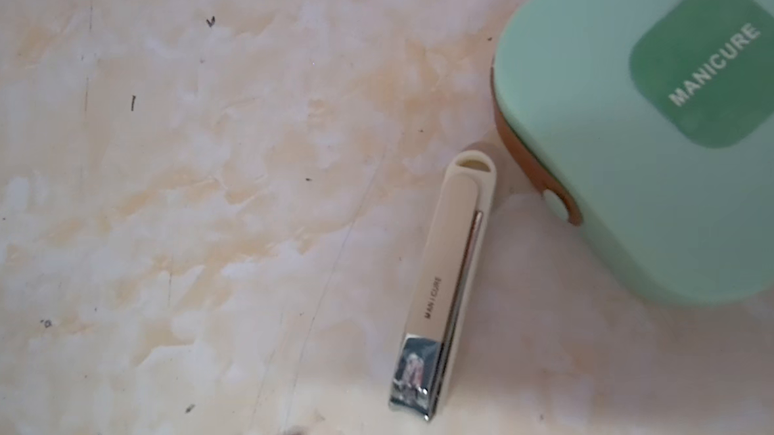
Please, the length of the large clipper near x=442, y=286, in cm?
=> Roughly 9.1 cm at its longest.
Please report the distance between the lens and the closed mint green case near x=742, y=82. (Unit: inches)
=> About 5.2 in.
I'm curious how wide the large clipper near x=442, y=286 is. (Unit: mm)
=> Looks like 19 mm.
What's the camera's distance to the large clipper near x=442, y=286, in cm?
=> Approximately 15.7 cm.
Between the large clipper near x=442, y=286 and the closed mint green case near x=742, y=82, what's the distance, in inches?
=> It's about 4.3 in.
